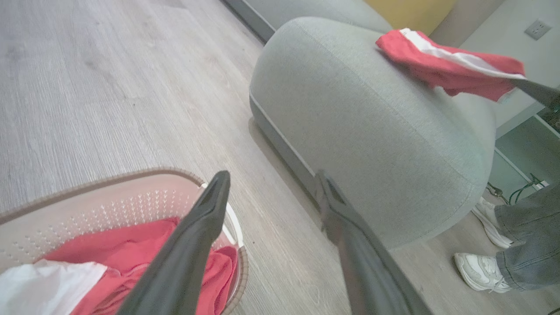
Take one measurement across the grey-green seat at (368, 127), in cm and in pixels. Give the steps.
Actual size ~ 56.0 cm
Edge pixels: (262, 53), (475, 202)
Size in pixels = sqrt((475 - 262)**2 + (202 - 53)**2) = 260 px
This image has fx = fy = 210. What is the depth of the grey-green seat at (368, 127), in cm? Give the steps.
Depth = focal length * actual size / size in pixels = 210 * 56.0 / 260 = 45.2 cm
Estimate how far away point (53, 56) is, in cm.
56.4
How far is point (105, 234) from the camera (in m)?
0.335
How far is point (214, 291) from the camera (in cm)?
27.7
